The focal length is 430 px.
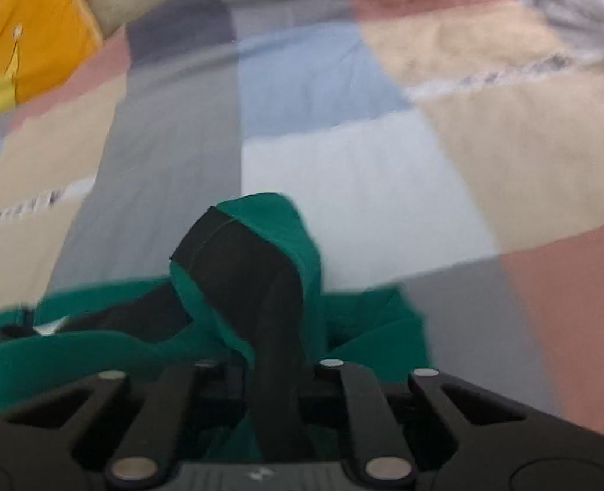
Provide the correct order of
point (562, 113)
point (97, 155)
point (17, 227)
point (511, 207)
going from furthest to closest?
point (97, 155)
point (17, 227)
point (562, 113)
point (511, 207)

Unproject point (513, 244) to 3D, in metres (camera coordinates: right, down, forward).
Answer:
(0.135, -0.001, 0.252)

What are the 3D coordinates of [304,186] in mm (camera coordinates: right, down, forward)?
(2, -45, 325)

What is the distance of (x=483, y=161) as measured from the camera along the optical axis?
0.31 meters

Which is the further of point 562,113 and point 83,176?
point 83,176

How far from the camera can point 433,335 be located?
0.724 ft

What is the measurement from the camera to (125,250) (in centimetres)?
30.8

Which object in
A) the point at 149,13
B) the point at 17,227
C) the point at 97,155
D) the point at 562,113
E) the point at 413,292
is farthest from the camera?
the point at 149,13

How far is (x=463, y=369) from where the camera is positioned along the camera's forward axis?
20.3cm

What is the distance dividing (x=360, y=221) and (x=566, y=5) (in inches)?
19.35

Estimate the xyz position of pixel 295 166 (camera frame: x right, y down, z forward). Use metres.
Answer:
(-0.005, -0.063, 0.344)

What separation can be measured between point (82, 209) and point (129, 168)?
0.06 meters

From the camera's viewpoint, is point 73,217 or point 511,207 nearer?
point 511,207

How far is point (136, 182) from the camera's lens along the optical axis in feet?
1.22

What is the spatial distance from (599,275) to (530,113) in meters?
0.18

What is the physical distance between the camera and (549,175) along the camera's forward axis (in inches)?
11.28

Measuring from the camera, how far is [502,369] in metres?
0.20

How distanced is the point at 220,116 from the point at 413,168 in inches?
8.28

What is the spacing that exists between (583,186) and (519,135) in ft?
0.25

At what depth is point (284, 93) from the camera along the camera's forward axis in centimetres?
43.3

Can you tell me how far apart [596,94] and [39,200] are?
0.59 meters

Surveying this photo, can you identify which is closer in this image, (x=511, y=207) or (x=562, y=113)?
(x=511, y=207)

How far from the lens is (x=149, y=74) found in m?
0.53
